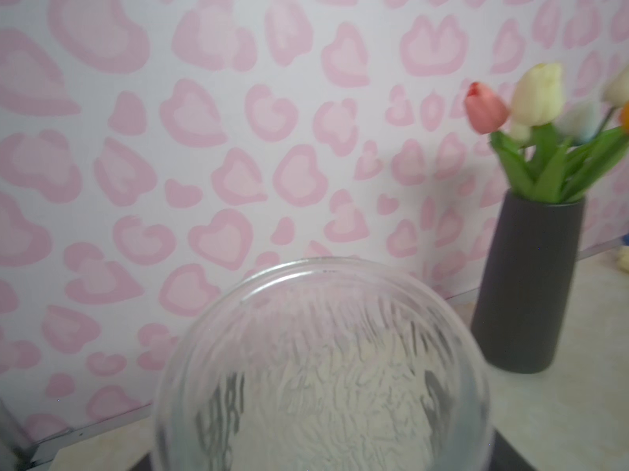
Taking x to grow rightward, would the offset dx = x_centre - x_object for the black vase be negative or positive? Negative
A hand reaching in from which edge of the photo is less likely to knock the black vase, right or left? Left
